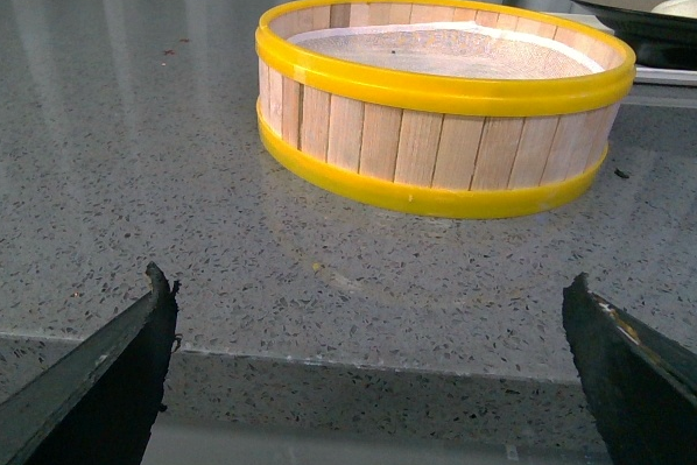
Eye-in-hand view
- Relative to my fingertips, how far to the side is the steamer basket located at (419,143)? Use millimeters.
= right by 34
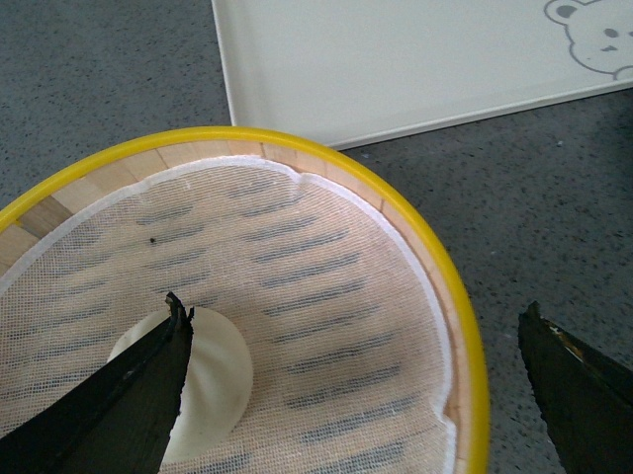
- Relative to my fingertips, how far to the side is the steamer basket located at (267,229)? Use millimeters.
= left by 34
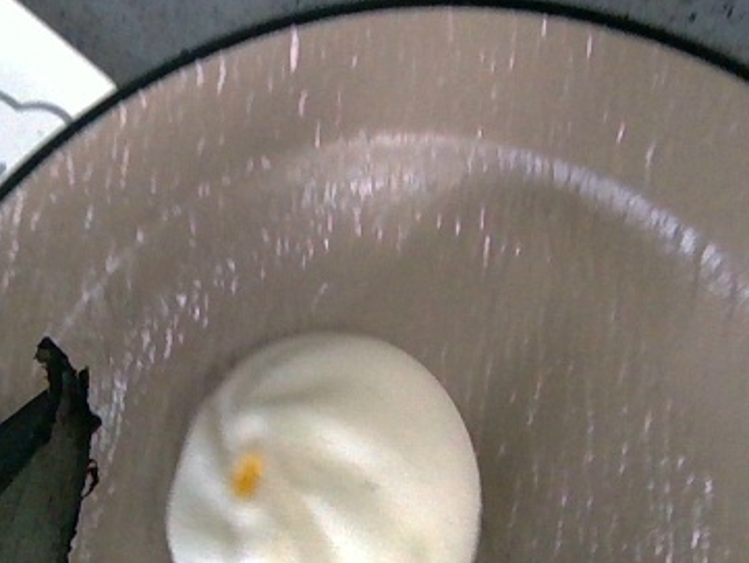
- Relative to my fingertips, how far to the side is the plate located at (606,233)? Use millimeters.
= right by 43
